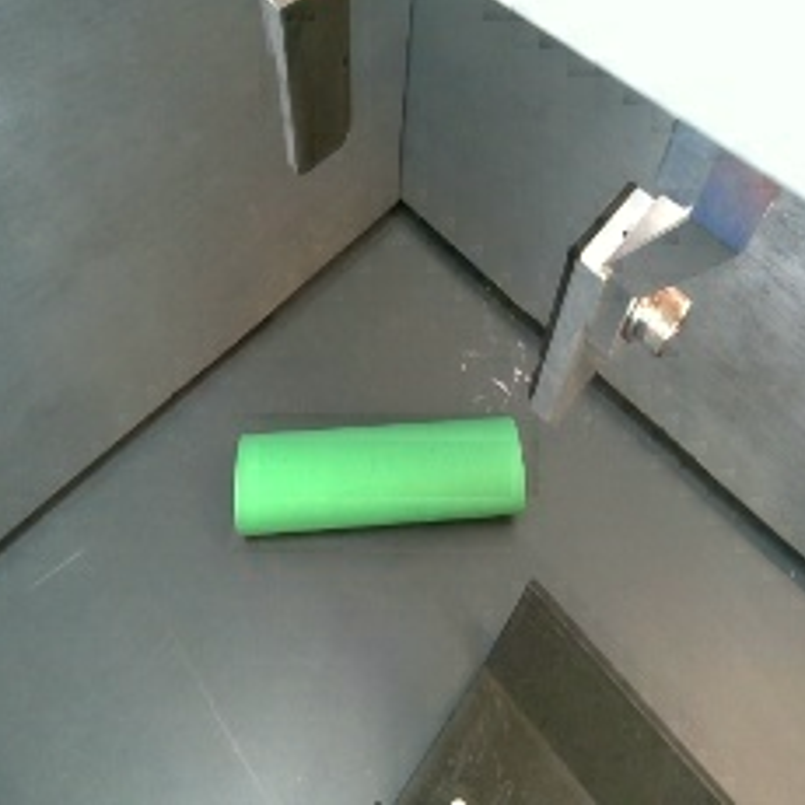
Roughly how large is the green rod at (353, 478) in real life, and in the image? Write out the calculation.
Actual size ≈ 14.8 cm
Edges: (235, 487), (521, 466)
Size in the image = √((521 - 235)² + (487 - 466)²) = 287 px
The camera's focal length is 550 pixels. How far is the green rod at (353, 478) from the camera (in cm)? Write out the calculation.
Distance = focal length × actual size / size in the image = 550 × 14.8 / 287 = 28.4 cm
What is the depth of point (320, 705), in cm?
25.9
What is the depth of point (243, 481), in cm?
28.2
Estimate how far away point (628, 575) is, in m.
0.289
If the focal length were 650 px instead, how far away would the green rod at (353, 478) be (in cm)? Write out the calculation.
Distance = focal length × actual size / size in the image = 650 × 14.8 / 287 = 33.5 cm
